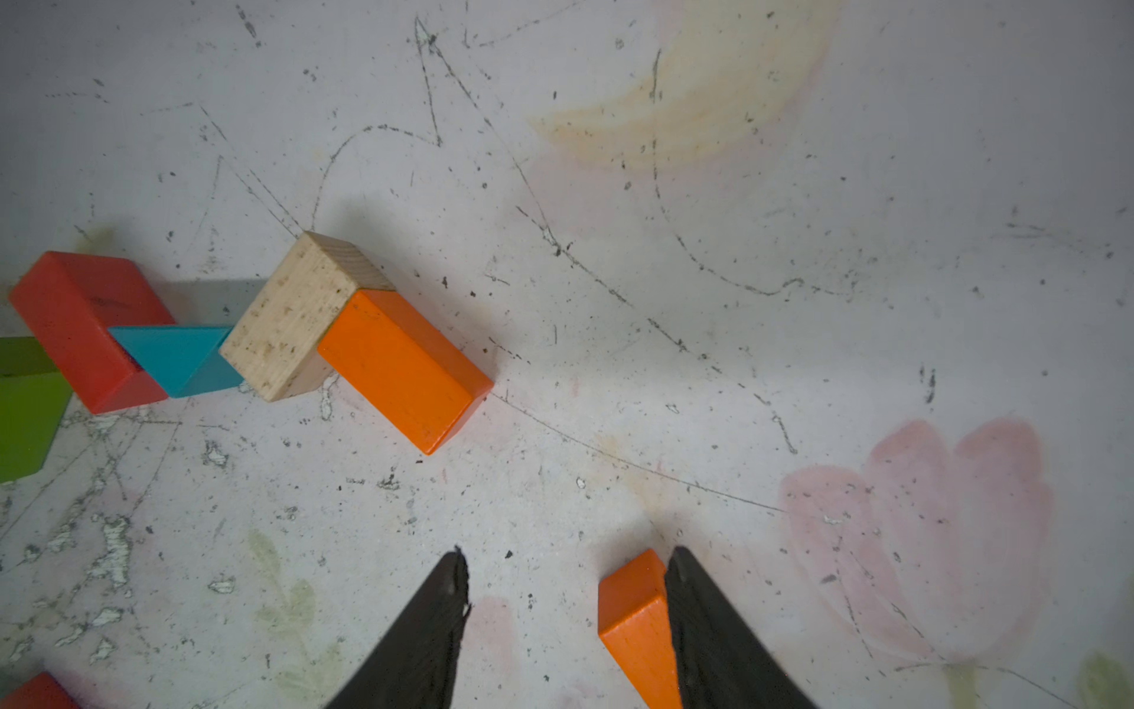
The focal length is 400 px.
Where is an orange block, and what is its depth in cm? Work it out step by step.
Location: (380, 345)
Opposite edges: (343, 309), (463, 422)
Apparent span = sqrt((463 - 343)**2 + (422 - 309)**2) = 165 px
Physical span ~ 6.1 cm
Depth = focal length * physical span / apparent span = 400 * 6.1 / 165 = 14.8 cm
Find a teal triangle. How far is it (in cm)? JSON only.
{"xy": [175, 353], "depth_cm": 16.0}
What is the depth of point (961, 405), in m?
0.160
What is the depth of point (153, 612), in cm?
20.7
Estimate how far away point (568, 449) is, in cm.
17.8
